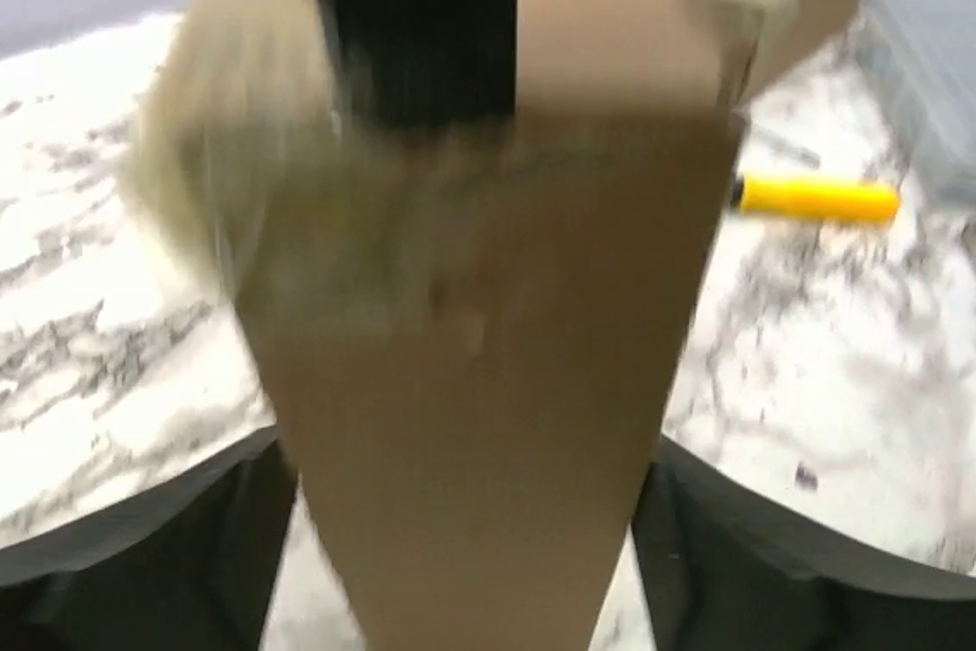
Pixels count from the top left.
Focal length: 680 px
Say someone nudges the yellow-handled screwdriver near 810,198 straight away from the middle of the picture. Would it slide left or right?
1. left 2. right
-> 2
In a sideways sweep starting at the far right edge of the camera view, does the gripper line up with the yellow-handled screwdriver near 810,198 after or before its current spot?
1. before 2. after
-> 1
